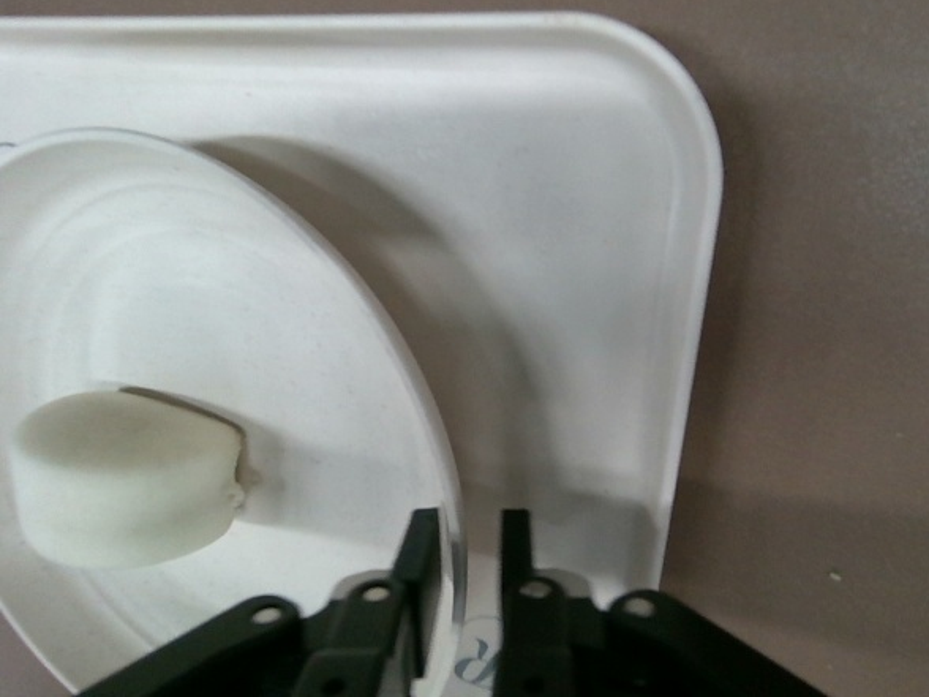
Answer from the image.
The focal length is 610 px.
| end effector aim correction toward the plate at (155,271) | 0.097m left; 0.072m up |
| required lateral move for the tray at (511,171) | Right |
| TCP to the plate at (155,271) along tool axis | 0.030m |
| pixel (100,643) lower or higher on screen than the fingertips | Lower |
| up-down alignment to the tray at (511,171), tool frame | 0.096m up |
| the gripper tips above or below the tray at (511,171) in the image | Below |
